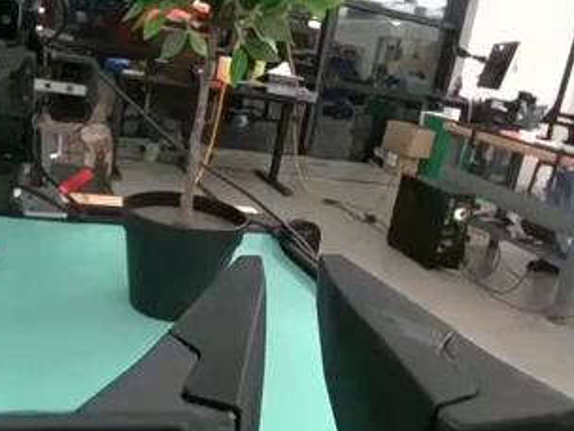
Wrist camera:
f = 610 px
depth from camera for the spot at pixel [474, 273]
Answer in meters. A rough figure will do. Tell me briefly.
The spot at pixel [474, 273] appears at a camera distance of 3.38 meters.

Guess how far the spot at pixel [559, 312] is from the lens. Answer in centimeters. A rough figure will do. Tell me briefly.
The spot at pixel [559, 312] sits 300 centimeters from the camera.

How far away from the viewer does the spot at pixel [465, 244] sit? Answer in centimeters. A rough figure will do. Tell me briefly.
The camera is separated from the spot at pixel [465, 244] by 342 centimeters.

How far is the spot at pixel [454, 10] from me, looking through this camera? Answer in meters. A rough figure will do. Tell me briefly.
From the lens, the spot at pixel [454, 10] is about 5.11 meters away.

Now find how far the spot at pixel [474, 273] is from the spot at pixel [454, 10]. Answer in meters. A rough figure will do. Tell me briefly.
Straight-line distance, the spot at pixel [454, 10] to the spot at pixel [474, 273]: 2.67 meters.

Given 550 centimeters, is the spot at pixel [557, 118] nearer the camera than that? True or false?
true

